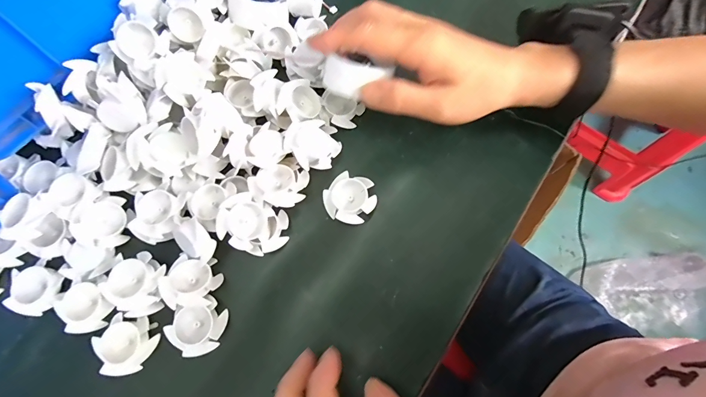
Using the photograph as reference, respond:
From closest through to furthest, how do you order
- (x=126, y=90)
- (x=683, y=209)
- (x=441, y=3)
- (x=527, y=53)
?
1. (x=527, y=53)
2. (x=126, y=90)
3. (x=441, y=3)
4. (x=683, y=209)

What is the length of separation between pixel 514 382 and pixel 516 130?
0.920 feet

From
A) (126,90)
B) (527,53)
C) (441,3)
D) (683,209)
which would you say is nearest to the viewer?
(527,53)

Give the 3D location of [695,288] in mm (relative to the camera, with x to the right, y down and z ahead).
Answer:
(950, 249, 950)

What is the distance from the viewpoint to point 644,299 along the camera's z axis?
929 millimetres

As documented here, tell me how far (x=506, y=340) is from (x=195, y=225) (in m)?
0.36

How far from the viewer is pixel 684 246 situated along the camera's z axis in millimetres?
981

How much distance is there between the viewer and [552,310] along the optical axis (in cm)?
41.1

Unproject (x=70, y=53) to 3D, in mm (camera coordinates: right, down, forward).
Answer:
(-230, -118, 279)

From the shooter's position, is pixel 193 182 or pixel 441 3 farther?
pixel 441 3

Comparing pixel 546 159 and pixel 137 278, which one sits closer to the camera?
pixel 137 278

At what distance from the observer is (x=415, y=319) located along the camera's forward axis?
0.25m

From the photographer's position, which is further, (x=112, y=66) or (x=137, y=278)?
(x=112, y=66)

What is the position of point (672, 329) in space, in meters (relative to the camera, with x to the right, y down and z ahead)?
(0.839, 0.345, 0.899)

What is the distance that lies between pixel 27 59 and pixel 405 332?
0.35 m

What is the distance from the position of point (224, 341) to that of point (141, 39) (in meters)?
0.25

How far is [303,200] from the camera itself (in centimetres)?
28.4

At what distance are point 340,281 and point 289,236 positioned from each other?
2.15 inches

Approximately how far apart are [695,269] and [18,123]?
140.1 centimetres

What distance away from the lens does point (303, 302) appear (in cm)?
25.9

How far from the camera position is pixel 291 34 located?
31.3 centimetres

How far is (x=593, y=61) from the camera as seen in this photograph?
236 mm

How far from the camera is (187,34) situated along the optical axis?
29.1cm
